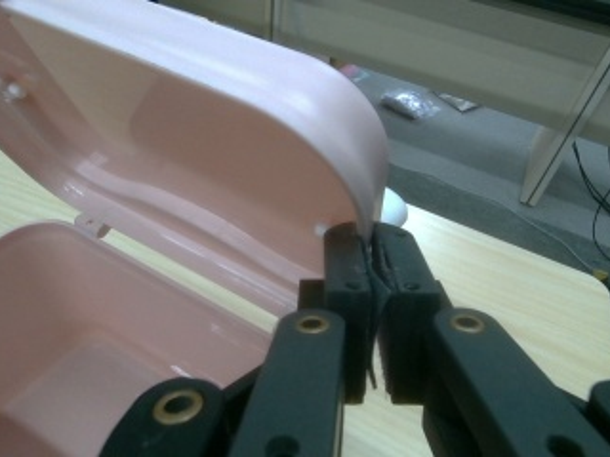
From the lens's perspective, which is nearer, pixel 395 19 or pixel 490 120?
pixel 395 19

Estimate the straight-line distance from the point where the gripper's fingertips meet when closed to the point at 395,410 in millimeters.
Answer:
259

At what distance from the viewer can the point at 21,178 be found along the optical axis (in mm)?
483

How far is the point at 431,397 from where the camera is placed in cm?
7.3

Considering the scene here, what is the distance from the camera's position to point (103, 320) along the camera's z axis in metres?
0.34

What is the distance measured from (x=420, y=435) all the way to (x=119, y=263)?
0.25 m

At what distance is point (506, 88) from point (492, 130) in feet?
2.17

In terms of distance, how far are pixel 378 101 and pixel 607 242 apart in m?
1.19

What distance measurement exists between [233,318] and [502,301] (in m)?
0.30

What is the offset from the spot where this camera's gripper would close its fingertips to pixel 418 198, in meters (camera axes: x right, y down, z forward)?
(0.420, -0.119, 1.453)

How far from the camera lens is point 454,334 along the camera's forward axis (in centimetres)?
6.5

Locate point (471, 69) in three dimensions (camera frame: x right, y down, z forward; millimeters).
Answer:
(579, -553, 1404)

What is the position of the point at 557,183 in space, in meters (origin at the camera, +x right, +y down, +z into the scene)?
(1.067, -0.189, 1.689)

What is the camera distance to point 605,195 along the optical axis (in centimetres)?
163.8

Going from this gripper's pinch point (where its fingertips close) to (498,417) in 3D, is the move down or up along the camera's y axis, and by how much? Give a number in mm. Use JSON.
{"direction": "down", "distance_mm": 17}

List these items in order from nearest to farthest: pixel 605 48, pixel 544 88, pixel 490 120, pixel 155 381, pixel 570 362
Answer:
pixel 155 381, pixel 570 362, pixel 605 48, pixel 544 88, pixel 490 120

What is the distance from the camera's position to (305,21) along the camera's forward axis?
63.67 inches

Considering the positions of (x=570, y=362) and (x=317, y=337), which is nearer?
(x=317, y=337)

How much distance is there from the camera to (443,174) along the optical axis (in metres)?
1.70

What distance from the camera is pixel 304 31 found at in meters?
1.65

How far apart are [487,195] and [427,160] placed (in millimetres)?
288

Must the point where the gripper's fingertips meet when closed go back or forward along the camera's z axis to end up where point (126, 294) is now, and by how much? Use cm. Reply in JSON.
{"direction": "forward", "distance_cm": 16.6}

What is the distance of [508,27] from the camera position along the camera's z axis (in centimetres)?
126.8

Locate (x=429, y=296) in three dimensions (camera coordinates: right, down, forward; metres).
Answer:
(0.023, 0.012, 0.074)

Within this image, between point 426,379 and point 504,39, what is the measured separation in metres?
1.51

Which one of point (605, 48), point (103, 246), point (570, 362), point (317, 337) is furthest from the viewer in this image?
point (605, 48)

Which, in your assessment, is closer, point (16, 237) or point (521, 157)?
point (16, 237)
